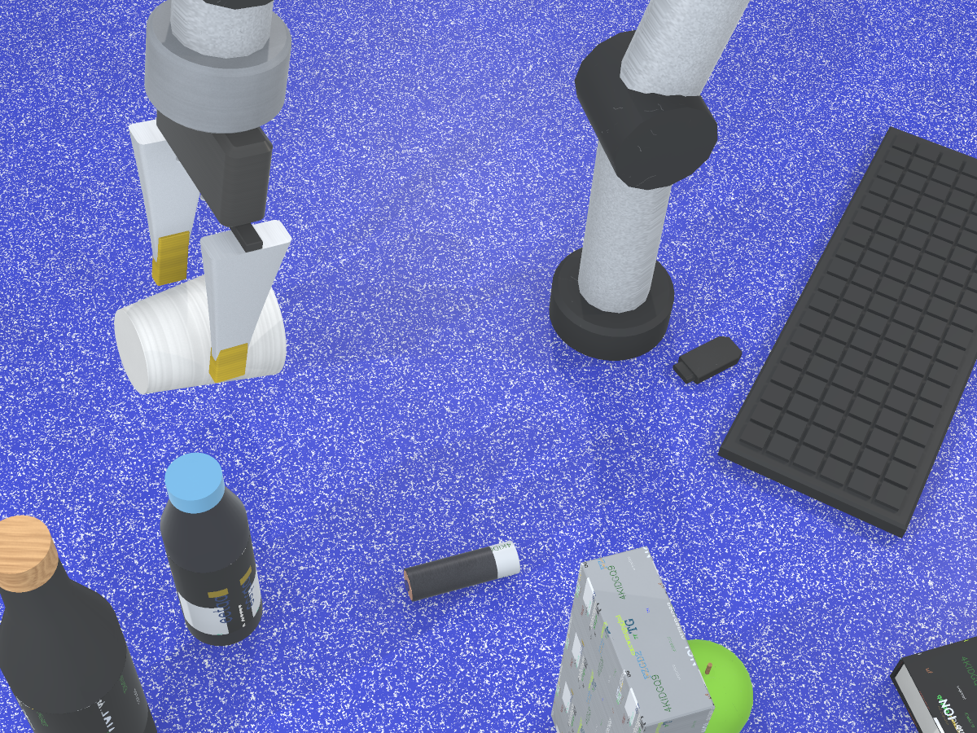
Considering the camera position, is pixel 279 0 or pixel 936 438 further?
pixel 279 0

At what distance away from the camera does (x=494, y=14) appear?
122.2 centimetres

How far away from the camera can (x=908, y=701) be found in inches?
33.50

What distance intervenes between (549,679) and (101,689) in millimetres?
273

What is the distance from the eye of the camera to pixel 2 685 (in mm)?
834

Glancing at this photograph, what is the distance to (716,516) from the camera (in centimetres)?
92.6

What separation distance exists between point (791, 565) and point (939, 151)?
0.401 meters

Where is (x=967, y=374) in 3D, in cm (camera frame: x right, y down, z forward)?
(33.5, 0.5, 98.9)

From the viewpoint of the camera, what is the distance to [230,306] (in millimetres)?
811

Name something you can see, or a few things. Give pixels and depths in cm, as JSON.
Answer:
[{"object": "box", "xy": [627, 656], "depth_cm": 66.2}, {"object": "keyboard", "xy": [874, 343], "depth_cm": 99.8}]

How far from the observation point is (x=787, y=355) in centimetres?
98.8

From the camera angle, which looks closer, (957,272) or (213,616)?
(213,616)

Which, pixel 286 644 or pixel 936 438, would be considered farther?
pixel 936 438

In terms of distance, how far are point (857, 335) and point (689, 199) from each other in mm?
179

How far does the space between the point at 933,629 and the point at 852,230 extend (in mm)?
322

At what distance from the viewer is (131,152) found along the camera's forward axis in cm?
110.2

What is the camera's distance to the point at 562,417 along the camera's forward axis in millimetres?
969

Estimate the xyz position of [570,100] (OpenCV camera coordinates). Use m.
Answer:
(0.067, -0.218, 1.161)
